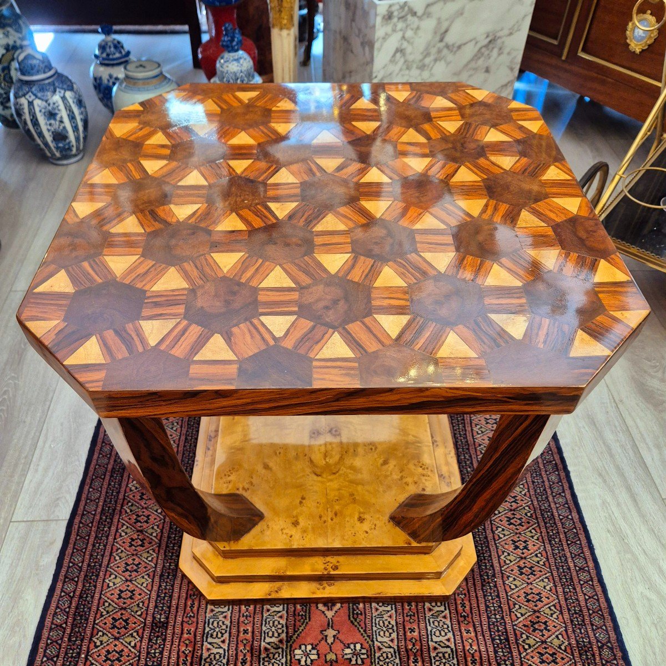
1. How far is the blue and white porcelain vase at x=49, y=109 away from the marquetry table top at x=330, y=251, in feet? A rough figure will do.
Best guess: 4 ft.
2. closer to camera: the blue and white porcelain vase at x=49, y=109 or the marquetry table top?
The nearer one is the marquetry table top.
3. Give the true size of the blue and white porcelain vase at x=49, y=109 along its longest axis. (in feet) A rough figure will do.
About 1 ft.
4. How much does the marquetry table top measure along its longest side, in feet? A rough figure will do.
Somewhere around 3 ft.
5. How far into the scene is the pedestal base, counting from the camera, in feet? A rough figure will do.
Close to 5 ft.
